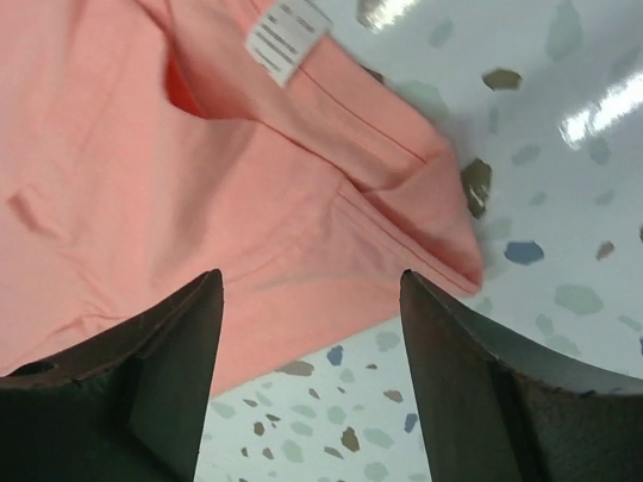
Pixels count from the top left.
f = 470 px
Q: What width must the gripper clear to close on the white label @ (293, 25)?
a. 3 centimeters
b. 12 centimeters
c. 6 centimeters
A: a
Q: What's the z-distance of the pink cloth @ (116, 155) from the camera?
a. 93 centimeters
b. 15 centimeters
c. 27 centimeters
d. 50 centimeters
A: c
